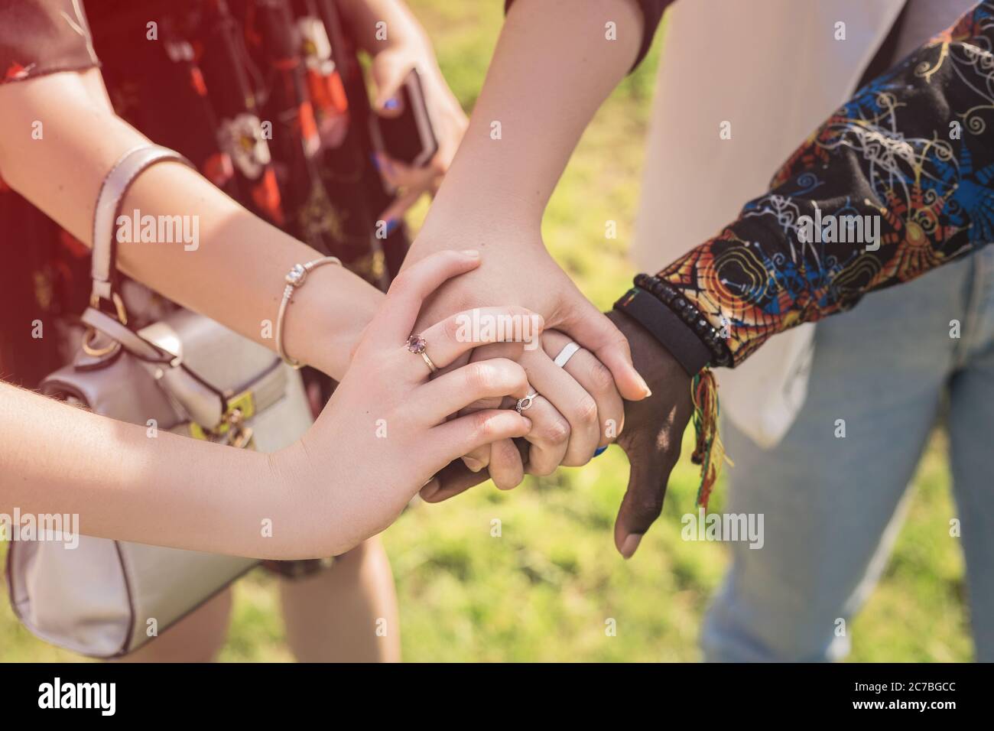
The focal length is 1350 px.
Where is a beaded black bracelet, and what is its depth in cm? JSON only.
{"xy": [688, 316], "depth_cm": 91.9}
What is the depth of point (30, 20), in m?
0.859
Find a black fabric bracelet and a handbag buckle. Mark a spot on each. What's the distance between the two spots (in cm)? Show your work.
Black fabric bracelet: at (666, 328), depth ≈ 92.3 cm
Handbag buckle: at (232, 423), depth ≈ 96.6 cm
Gap across the image ≈ 31.2 cm
Depth gap = 96.6 − 92.3 = 4.3 cm
Straight-line distance = √(gap across the image² + depth gap²) = √(31.2² + 4.3²) = 31.5 cm
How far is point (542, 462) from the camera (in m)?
0.926
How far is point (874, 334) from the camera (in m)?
1.095
